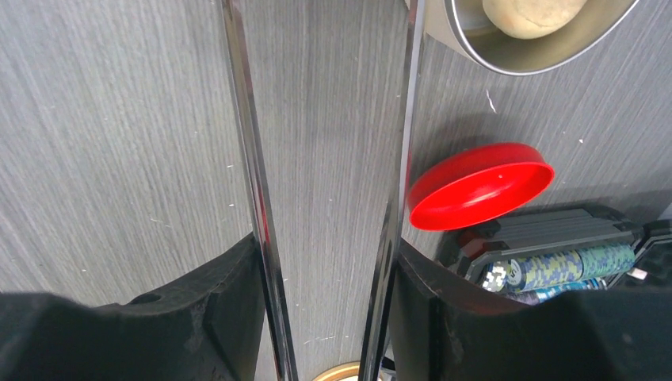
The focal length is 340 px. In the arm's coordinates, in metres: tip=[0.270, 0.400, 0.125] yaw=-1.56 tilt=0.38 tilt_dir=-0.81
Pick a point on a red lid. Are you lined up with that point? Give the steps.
Red lid: pixel (488, 192)
Spot straight below the gripper: (281, 132)
Offset right in the image: about 0.178 m
Offset up in the image: about -0.076 m
Image right, in the arm's axes = (cos(yaw), sin(yaw)) = (cos(-1.56), sin(-1.56)) = (0.011, -1.000)
Image up, in the arm's axes = (-sin(yaw), cos(yaw)) = (1.000, 0.011)
Move = offset right * image right + offset up * image up = 0.178 * (0.011, -1.000) + (-0.076) * (1.000, 0.011) = (-0.074, -0.179) m
New position = tip + move = (0.270, 0.400) + (-0.074, -0.179) = (0.196, 0.221) m
Distance to move = sqrt((-0.074)^2 + (-0.179)^2) = 0.194 m
Lined up (within 0.02 m)? 0.194 >= 0.02, so no
